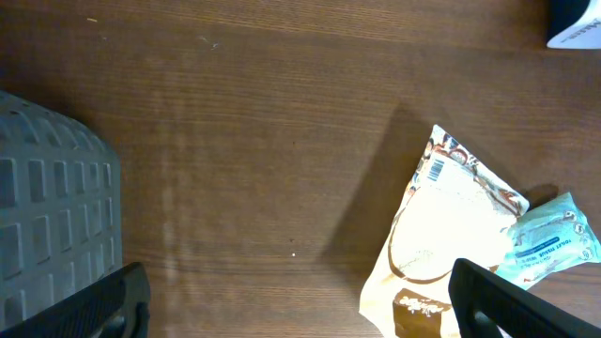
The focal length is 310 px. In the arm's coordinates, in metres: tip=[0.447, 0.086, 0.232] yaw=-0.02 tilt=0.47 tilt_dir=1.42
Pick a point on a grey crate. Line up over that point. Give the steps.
Grey crate: at (59, 164)
Where the gripper would land: (285, 201)
Gap right in the image ≈ -0.163 m
Gap up in the image ≈ 0.035 m
Image right, in the arm's axes = (cos(yaw), sin(yaw)) = (cos(-0.02), sin(-0.02)) = (1.000, -0.020)
Image up, in the arm's axes = (-sin(yaw), cos(yaw)) = (0.020, 1.000)
Move = gap right × image right + gap up × image up = -0.163 × (1.000, -0.020) + 0.035 × (0.020, 1.000) = (-0.162, 0.038) m
Target = tip + move = (0.447, 0.086) + (-0.162, 0.038) = (0.285, 0.124) m
Length of the move = √((-0.162)² + 0.038²) = 0.166 m
Lined up before the move (within 0.02 m)? 0.166 ≥ 0.02, so no
